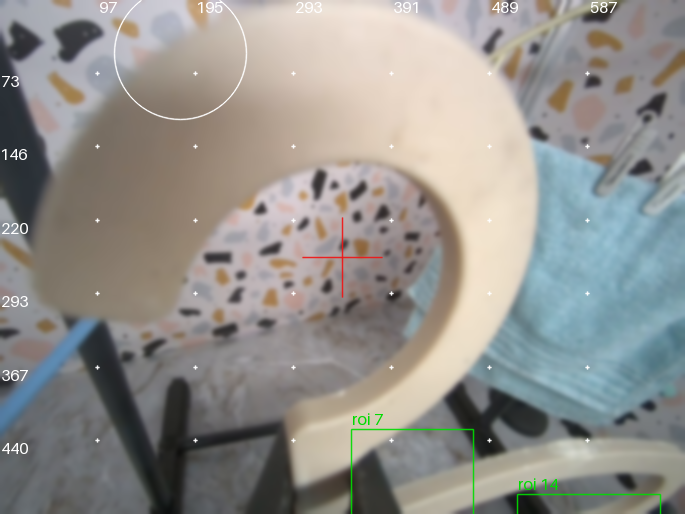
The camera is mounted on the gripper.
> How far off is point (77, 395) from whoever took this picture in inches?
18.7in.
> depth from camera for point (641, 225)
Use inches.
11.9in.
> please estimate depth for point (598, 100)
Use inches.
23.8in.
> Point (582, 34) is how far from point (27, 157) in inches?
33.6in.
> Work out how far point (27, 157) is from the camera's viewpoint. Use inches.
4.9in.
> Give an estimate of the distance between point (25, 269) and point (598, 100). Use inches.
40.2in.
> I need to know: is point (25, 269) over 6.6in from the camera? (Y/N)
Y.
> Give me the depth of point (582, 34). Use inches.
24.0in.
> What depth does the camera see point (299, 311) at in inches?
28.2in.
